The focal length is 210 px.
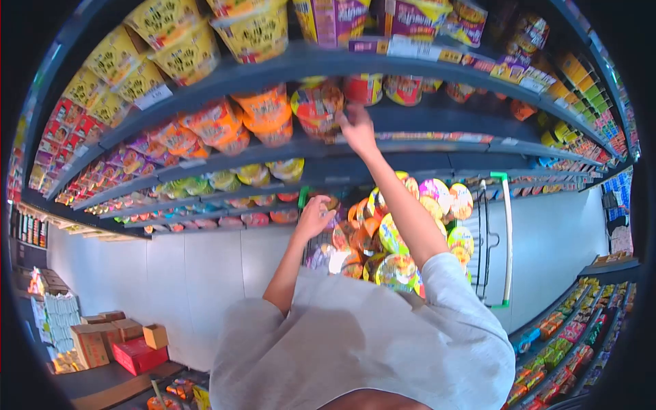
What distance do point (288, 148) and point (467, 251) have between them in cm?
77.5

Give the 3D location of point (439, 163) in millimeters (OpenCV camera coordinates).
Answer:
(535, -218, 856)

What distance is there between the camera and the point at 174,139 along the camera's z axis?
42.7 centimetres

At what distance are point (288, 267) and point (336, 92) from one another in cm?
45.0

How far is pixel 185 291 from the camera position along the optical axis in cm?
147.7

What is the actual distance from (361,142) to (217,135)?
0.344 meters

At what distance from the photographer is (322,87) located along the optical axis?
0.491 m

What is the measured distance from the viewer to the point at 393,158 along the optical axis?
0.837 meters

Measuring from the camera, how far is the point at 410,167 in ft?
2.819

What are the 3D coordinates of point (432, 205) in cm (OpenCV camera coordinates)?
(38.3, -1.8, 67.5)

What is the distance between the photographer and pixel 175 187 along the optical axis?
2.352 ft

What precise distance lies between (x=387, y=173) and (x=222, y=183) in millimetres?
671

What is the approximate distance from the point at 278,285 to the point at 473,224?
0.739m

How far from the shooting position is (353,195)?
103.4cm

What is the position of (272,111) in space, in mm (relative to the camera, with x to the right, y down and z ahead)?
(-122, -229, 438)

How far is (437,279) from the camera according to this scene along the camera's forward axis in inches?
11.45

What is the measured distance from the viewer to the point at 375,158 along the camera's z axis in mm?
396
